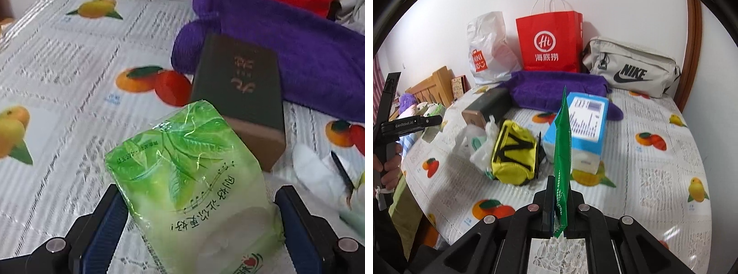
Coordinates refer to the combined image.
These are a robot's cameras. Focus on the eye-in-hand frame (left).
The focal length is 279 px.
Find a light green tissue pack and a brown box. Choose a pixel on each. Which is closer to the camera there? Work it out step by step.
Light green tissue pack: pixel (197, 203), depth ~ 10.4 cm
Brown box: pixel (242, 94), depth ~ 22.3 cm
Depths: 10.4 < 22.3
Closer to the camera: light green tissue pack
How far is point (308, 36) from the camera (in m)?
0.451
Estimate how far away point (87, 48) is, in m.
0.314
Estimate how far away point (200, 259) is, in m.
0.097
